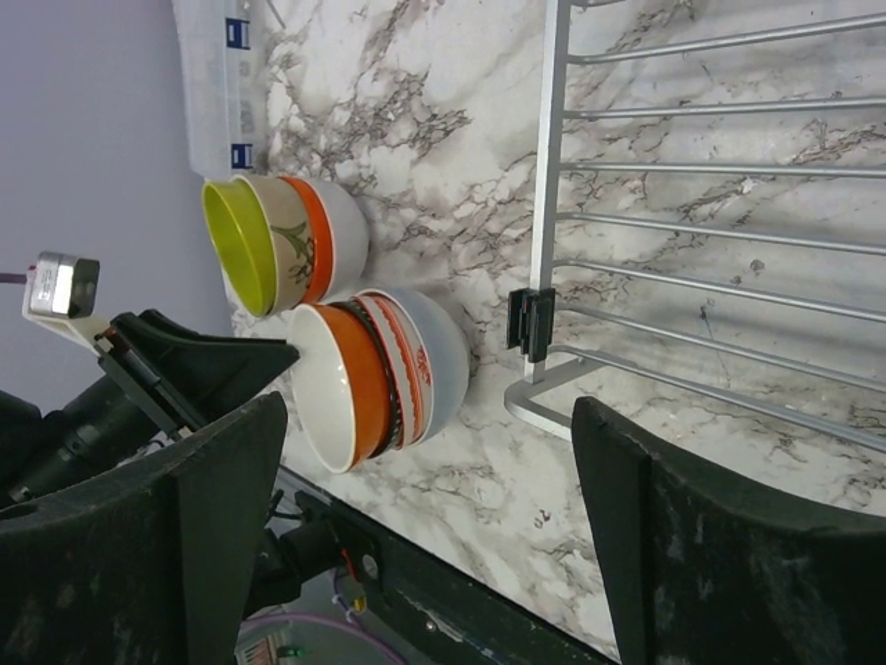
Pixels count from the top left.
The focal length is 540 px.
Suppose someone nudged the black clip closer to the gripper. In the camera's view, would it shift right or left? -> Left.
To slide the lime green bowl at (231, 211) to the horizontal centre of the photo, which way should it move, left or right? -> Right.
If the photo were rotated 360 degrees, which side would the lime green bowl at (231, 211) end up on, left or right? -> Left.
